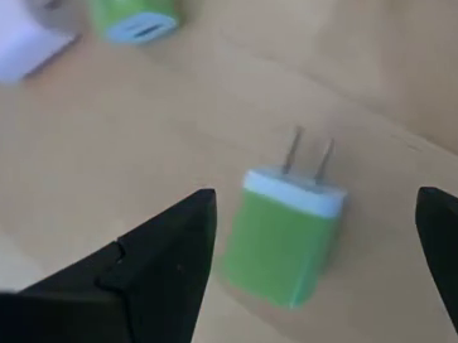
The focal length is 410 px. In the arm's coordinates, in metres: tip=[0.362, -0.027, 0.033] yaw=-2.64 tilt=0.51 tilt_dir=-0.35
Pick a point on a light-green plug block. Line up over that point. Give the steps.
Light-green plug block: pixel (284, 232)
Going straight down, the gripper lands at: (355, 189)
Offset right in the picture ~ -0.018 m
Offset up in the picture ~ -0.012 m
Picture right, in the arm's axes = (cos(yaw), sin(yaw)) = (cos(-2.64), sin(-2.64)) = (-0.877, -0.481)
Picture up, in the arm's axes = (-sin(yaw), cos(yaw)) = (0.481, -0.877)
Move = offset right * picture right + offset up * picture up = -0.018 * (-0.877, -0.481) + (-0.012) * (0.481, -0.877) = (0.010, 0.019) m
New position = tip + move = (0.362, -0.027) + (0.010, 0.019) = (0.372, -0.008) m
Length of the move = sqrt(0.010**2 + 0.019**2) = 0.021 m
Lined up to begin with (within 0.02 m)? 0.021 >= 0.02, so no
